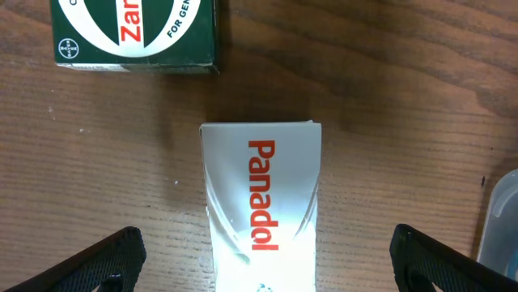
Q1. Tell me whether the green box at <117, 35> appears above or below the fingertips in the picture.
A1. The green box at <117, 35> appears above the fingertips in the picture.

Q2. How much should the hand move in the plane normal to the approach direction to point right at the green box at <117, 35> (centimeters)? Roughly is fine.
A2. The in-plane displacement from the gripper axis to the green box at <117, 35> amounts to 6cm to the left and 7cm up.

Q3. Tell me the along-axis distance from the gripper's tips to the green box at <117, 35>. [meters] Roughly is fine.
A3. Approximately 0.04m.

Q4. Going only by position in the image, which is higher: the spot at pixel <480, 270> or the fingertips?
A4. In the image, the fingertips appear higher than the spot at pixel <480, 270>.

